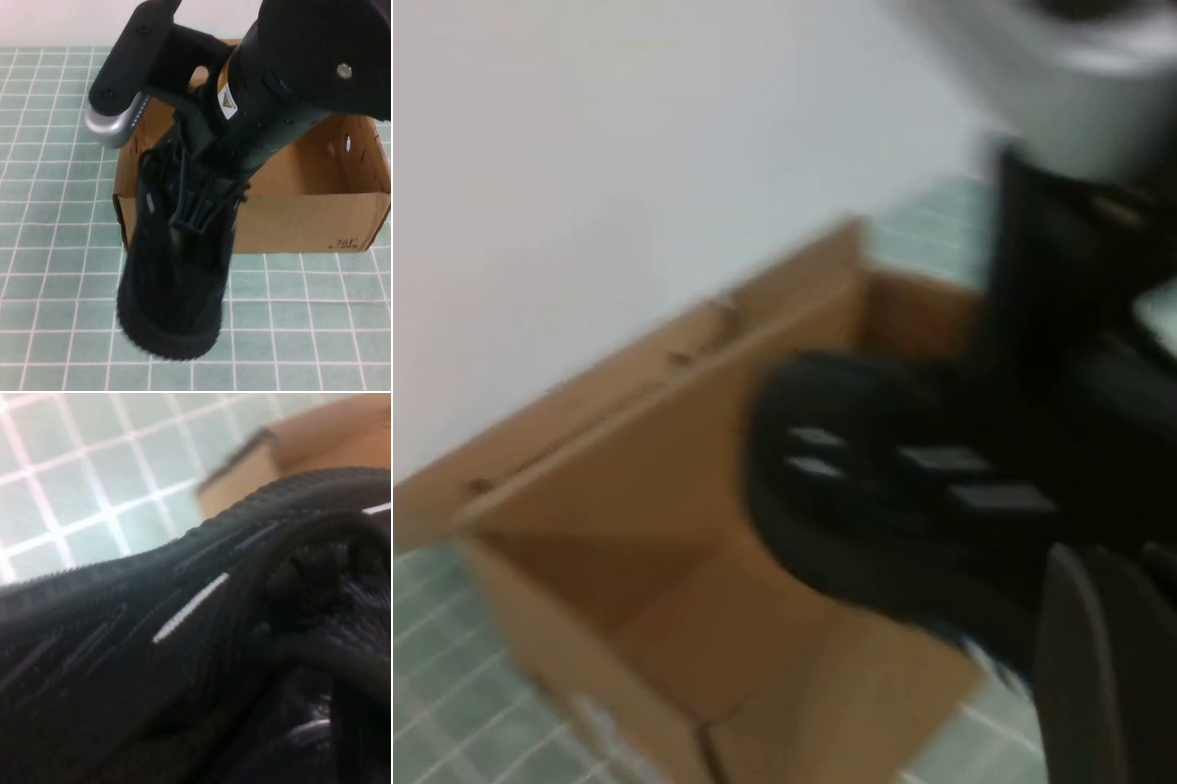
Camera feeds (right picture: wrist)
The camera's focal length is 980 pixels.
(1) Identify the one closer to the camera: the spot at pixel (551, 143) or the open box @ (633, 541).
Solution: open box @ (633, 541)
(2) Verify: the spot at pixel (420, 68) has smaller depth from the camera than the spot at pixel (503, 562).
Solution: No
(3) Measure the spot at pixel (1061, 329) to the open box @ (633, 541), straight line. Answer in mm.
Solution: 360
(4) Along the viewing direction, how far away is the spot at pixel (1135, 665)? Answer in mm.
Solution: 85
